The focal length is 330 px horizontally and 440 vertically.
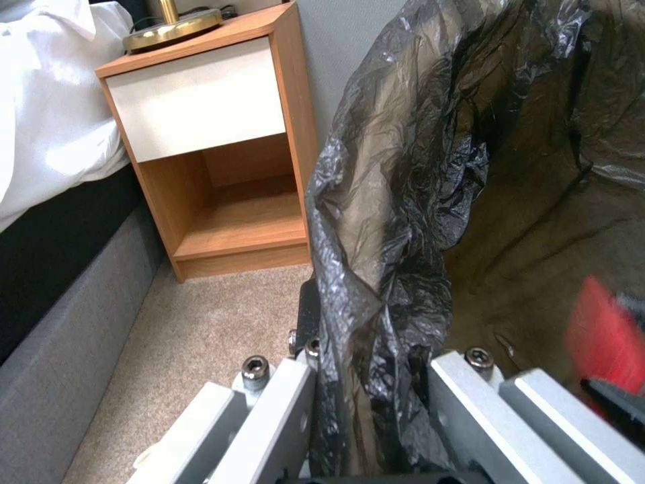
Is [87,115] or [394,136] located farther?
[87,115]

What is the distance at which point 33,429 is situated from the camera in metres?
0.51

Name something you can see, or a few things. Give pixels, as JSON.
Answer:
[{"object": "crinkled black bag", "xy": [396, 222]}]

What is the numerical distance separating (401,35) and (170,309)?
0.77 metres

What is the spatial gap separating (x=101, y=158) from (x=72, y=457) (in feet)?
1.34

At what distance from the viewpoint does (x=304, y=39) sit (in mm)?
840

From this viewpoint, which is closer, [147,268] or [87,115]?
[87,115]

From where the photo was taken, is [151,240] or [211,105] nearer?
[211,105]

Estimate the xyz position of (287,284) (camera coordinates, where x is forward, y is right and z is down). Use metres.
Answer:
(0.753, -0.078, 0.065)

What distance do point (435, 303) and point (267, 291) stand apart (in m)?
0.65

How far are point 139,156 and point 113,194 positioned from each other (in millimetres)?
87

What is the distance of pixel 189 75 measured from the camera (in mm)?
612

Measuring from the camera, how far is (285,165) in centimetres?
98.7

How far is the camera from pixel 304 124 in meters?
0.76

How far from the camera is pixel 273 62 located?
0.59 metres

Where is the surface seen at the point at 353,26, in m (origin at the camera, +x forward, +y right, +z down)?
(0.819, 0.079, -0.411)

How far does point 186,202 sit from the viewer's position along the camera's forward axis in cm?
87.4

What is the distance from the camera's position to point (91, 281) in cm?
64.3
